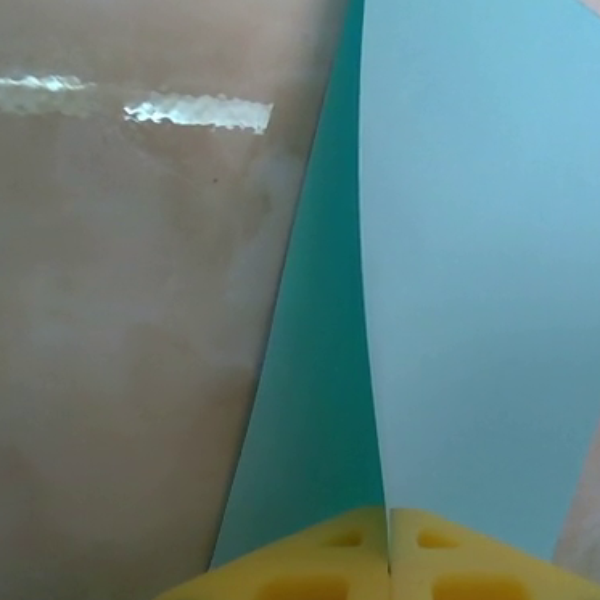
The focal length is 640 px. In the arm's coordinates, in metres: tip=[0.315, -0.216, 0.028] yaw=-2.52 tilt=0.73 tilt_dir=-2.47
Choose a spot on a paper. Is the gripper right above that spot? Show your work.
Paper: pixel (526, 137)
Spot straight below the gripper: (340, 497)
Gap right in the picture ≈ 0.040 m
Gap up in the picture ≈ 0.052 m
Picture right, in the arm's axes = (cos(yaw), sin(yaw)) = (cos(-2.52), sin(-2.52)) = (-0.813, -0.582)
Picture up, in the arm's axes = (-sin(yaw), cos(yaw)) = (0.582, -0.813)
Move = gap right · picture right + gap up · picture up = 0.040 · (-0.813, -0.582) + 0.052 · (0.582, -0.813) = (-0.002, -0.066) m
Goal = tip + move = (0.315, -0.216) + (-0.002, -0.066) = (0.313, -0.282) m
Distance to move = √((-0.002)² + (-0.066)²) = 0.066 m
Lined up (within 0.02 m)? 0.066 ≥ 0.02, so no
